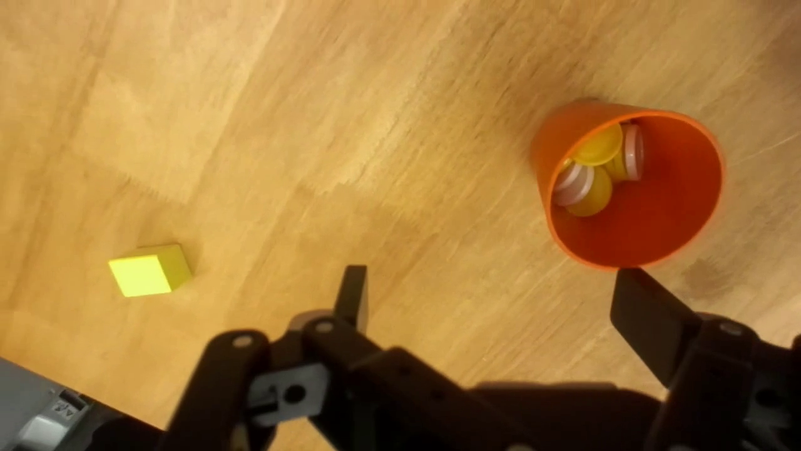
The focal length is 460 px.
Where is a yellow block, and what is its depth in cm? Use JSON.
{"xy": [149, 272], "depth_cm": 30.3}
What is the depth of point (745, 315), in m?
0.331
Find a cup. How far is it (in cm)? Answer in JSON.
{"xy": [663, 206], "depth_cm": 23.3}
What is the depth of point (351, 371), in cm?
9.5
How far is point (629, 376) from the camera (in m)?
0.361
